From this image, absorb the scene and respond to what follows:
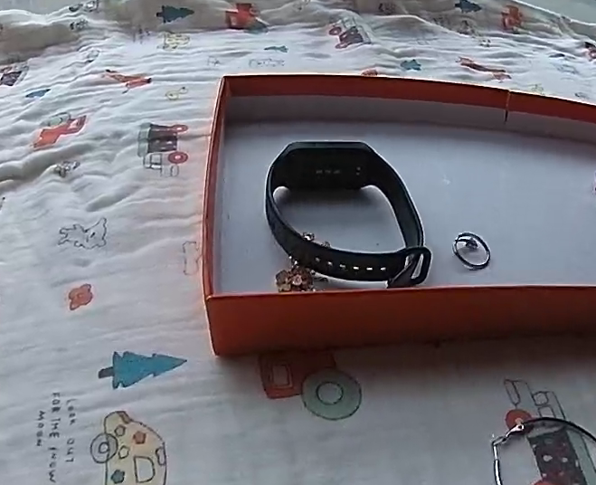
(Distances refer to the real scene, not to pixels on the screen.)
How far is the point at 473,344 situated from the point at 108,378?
0.463 ft

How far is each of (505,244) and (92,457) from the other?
0.205 meters

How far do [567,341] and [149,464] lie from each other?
0.172m

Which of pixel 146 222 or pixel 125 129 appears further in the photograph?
pixel 125 129

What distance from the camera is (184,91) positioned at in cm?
36.9

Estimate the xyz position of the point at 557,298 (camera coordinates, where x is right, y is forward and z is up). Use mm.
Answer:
(98, 196, -18)

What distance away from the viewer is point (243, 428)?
17.8 centimetres

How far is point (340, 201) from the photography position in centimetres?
27.8

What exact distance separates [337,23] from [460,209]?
26.5 cm

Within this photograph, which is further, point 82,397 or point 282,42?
point 282,42

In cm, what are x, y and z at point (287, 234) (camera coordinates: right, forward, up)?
(-0.5, 23.4, 0.3)

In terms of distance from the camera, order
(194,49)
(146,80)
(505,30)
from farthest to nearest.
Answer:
1. (505,30)
2. (194,49)
3. (146,80)

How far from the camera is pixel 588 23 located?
57.1cm

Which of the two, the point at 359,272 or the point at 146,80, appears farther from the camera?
the point at 146,80

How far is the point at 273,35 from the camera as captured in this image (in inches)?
18.22

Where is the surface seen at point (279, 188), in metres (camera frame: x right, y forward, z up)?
(-0.010, 0.284, 0.028)

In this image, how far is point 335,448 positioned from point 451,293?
0.067 m

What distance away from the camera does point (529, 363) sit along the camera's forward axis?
0.663 feet

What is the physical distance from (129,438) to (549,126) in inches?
12.91

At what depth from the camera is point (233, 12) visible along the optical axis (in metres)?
0.475

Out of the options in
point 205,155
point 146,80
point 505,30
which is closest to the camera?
point 205,155

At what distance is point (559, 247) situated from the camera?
0.854 ft

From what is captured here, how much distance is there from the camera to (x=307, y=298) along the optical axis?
0.184 meters
